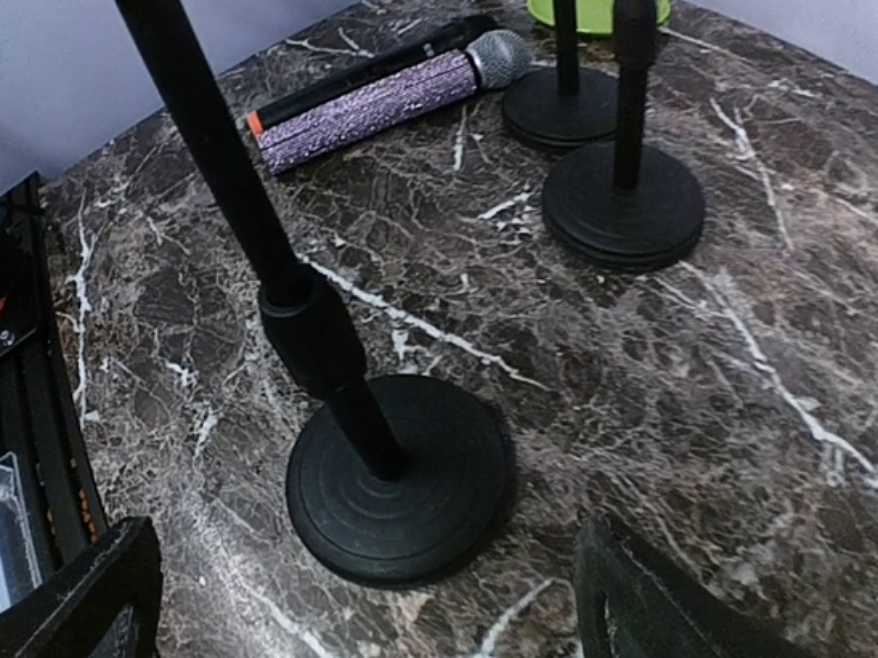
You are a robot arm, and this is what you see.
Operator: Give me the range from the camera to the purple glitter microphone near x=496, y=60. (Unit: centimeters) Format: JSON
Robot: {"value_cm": 41.3}
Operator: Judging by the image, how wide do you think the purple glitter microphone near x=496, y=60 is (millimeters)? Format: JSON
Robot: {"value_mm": 38}
